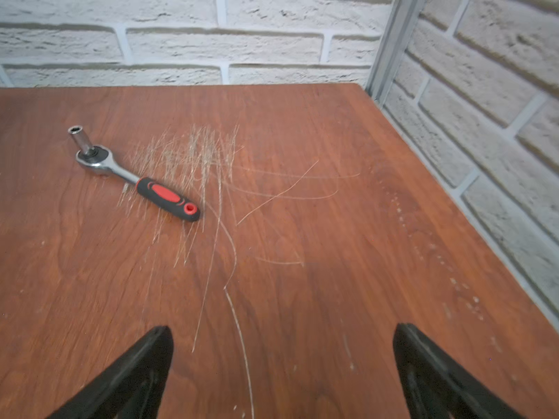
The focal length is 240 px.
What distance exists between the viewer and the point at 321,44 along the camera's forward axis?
1.284 feet

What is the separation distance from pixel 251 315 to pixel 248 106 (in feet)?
0.88

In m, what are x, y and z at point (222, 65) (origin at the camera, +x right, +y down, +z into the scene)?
(-0.093, -0.221, 0.385)

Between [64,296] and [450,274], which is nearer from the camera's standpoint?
[64,296]

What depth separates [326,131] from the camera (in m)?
0.31

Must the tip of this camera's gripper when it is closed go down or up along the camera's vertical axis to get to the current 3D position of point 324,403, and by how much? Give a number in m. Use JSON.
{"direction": "down", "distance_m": 0.057}

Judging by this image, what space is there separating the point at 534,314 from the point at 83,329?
1.106 ft

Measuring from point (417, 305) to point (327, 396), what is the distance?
95 millimetres

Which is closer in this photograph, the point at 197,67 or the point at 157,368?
the point at 157,368

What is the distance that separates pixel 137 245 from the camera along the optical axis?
0.19 meters

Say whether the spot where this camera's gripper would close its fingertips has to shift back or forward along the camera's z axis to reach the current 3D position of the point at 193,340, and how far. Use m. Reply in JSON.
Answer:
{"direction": "forward", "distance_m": 0.058}

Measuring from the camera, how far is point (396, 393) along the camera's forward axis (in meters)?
0.15

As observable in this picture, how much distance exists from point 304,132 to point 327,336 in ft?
0.75

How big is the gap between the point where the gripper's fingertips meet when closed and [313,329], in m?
0.08

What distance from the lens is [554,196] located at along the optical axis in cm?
21.4

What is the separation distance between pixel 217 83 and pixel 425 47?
331mm

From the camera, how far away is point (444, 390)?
0.07 metres

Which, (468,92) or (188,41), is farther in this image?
(188,41)

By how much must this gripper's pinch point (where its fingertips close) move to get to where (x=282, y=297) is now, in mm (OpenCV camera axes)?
(-1, 11, 78)

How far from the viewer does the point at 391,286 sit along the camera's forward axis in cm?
18.8

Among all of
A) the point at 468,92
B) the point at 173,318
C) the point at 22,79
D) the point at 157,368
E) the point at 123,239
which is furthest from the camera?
the point at 22,79

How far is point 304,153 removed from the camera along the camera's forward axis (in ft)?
0.92

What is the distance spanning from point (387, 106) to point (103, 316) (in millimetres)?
496

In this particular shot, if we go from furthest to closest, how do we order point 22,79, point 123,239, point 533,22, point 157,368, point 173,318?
1. point 22,79
2. point 533,22
3. point 123,239
4. point 173,318
5. point 157,368

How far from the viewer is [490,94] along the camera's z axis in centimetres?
26.0

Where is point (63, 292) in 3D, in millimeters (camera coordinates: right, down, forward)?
(-150, 54, 168)

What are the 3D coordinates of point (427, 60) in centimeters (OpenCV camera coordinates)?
(22.3, -20.8, 34.4)
